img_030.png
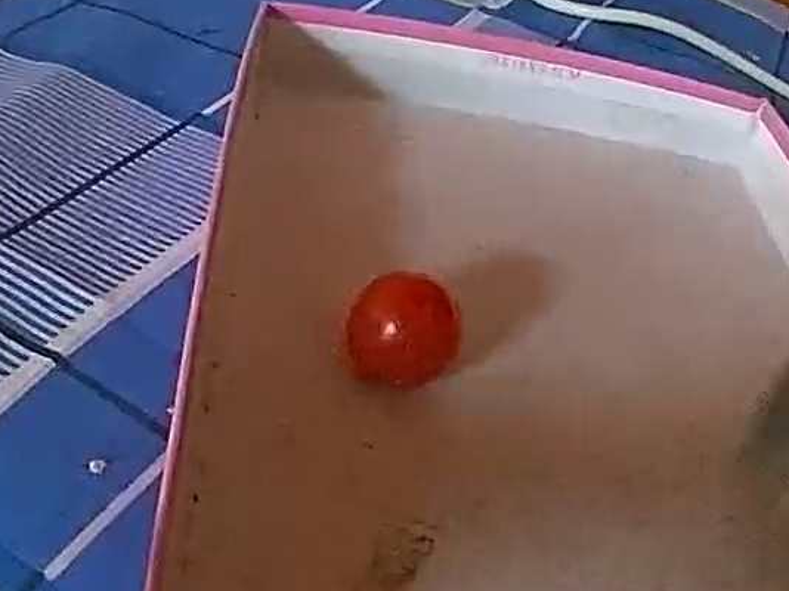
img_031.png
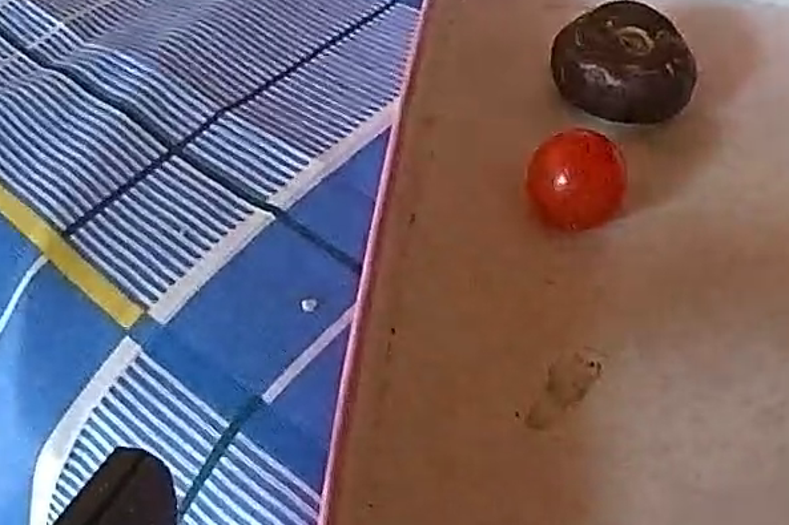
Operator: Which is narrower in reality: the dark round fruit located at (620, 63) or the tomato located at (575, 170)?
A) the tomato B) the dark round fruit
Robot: A) the tomato
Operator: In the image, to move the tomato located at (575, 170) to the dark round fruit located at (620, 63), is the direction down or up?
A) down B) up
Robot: B) up
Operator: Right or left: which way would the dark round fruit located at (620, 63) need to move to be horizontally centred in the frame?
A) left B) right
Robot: A) left
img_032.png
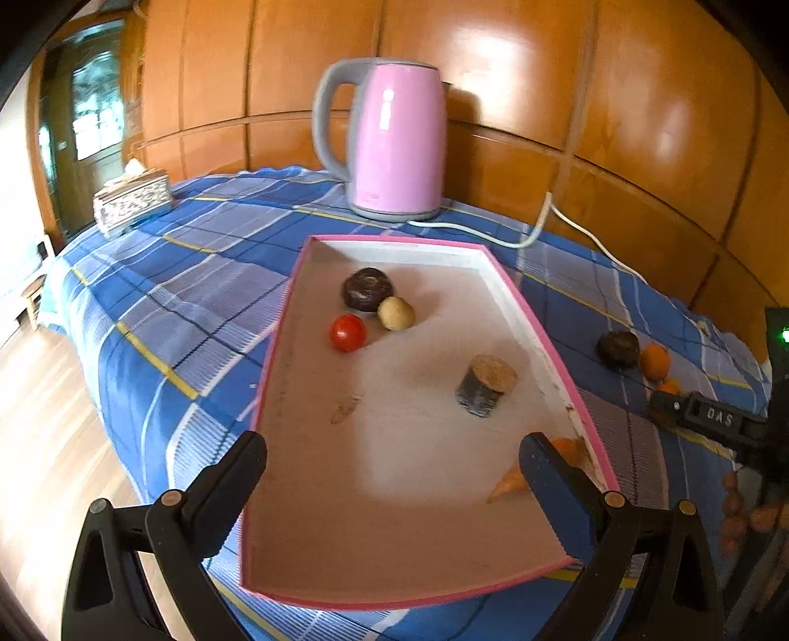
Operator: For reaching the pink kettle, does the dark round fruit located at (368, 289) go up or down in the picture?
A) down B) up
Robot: B) up
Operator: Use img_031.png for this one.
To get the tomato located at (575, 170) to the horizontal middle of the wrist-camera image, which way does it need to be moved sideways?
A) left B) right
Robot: A) left
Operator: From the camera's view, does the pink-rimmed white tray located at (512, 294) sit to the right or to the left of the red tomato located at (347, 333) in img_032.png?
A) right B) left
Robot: A) right
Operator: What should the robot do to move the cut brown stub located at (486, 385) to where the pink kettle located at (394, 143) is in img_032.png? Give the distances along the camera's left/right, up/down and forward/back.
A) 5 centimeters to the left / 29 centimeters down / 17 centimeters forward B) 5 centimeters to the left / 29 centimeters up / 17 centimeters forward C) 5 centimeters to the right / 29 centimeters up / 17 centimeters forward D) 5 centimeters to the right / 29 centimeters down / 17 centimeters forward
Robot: B) 5 centimeters to the left / 29 centimeters up / 17 centimeters forward
